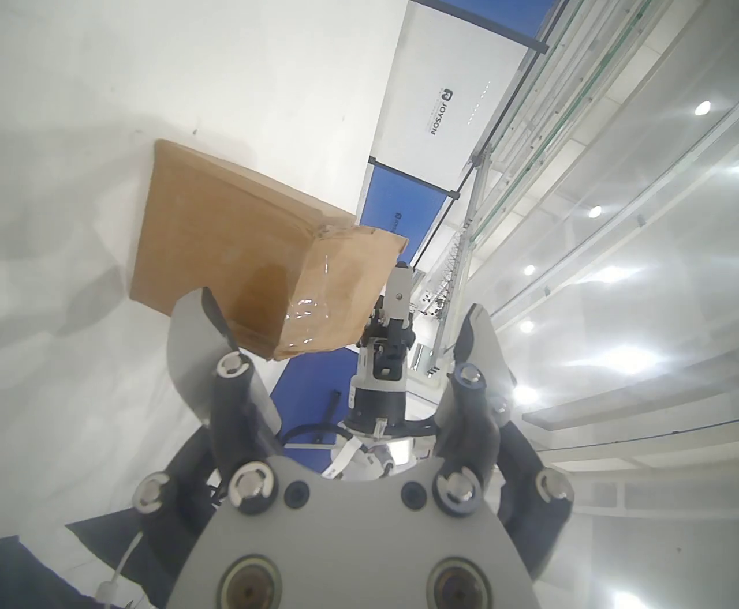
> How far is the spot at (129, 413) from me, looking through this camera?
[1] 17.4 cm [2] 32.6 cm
[1] 17.4 cm
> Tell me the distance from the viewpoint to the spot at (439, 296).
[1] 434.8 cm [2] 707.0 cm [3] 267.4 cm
[2] 707.0 cm
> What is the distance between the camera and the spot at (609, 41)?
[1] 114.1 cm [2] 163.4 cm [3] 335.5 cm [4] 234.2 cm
[3] 335.5 cm
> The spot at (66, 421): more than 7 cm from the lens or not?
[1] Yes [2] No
[1] Yes
